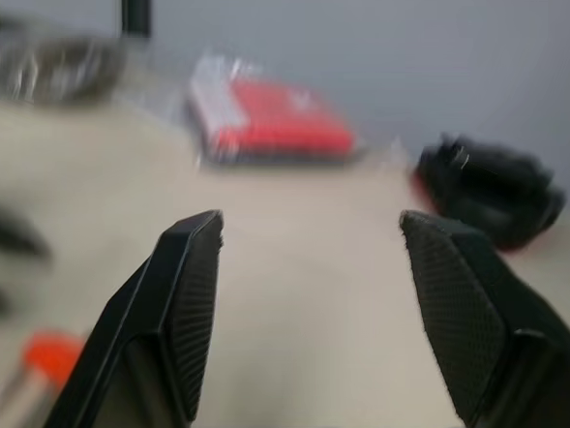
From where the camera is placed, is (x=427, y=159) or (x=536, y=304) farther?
(x=427, y=159)

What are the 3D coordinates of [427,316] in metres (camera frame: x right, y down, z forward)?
(0.032, 0.023, 0.087)

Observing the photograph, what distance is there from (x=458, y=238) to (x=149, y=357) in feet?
0.197

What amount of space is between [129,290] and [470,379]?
0.062 metres

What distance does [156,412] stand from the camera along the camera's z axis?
6.3 cm

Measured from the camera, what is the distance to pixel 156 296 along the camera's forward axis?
0.206ft

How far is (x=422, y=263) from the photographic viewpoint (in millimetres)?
90

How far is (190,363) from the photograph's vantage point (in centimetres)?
7.0

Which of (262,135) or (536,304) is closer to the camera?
(536,304)

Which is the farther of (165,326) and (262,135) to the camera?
(262,135)

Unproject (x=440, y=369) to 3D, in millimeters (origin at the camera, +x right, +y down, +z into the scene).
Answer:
(32, 32, 79)

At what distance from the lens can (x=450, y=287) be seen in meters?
0.074

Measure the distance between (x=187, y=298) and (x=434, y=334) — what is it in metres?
0.053

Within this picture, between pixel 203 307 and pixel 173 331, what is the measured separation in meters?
0.017

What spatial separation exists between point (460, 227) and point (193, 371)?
61 mm

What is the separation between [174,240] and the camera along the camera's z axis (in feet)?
0.245

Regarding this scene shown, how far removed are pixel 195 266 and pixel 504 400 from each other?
58 mm

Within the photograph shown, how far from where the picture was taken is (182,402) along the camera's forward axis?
0.221 ft

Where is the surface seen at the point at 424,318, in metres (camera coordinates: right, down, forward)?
(0.032, 0.024, 0.088)

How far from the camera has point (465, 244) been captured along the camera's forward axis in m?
0.073

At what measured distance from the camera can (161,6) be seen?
906 millimetres
